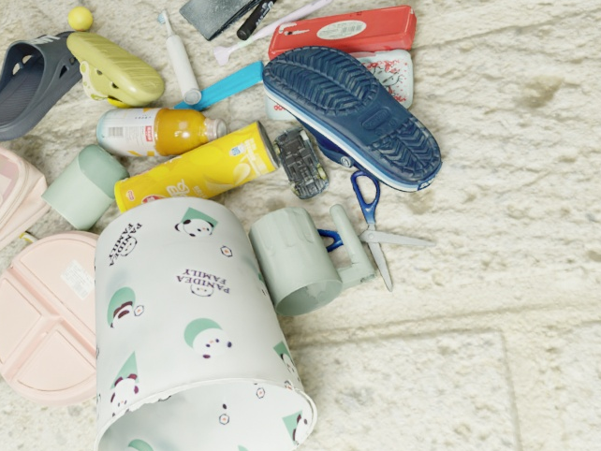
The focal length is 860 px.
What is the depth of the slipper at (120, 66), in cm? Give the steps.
Edges: (66, 40), (161, 96)
Actual size parallel to the image plane ~ 16.7 cm
Apparent size = sqrt((161 - 66)**2 + (96 - 40)**2) = 110 px
Depth = focal length * actual size / apparent size = 860 * 16.7 / 110 = 130.6 cm
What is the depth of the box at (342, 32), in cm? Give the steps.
Edges: (267, 52), (415, 35)
Actual size parallel to the image plane ~ 19.9 cm
Apparent size = sqrt((415 - 267)**2 + (52 - 35)**2) = 149 px
Depth = focal length * actual size / apparent size = 860 * 19.9 / 149 = 114.9 cm
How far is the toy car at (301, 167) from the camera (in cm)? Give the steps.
Edges: (285, 131), (317, 195)
Actual size parallel to the image plane ~ 9.1 cm
Apparent size = sqrt((317 - 285)**2 + (195 - 131)**2) = 72 px
Depth = focal length * actual size / apparent size = 860 * 9.1 / 72 = 108.7 cm
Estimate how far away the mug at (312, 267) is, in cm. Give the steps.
Edges: (261, 271), (358, 235)
Actual size parallel to the image plane ~ 12.1 cm
Apparent size = sqrt((358 - 261)**2 + (271 - 235)**2) = 103 px
Depth = focal length * actual size / apparent size = 860 * 12.1 / 103 = 101.0 cm
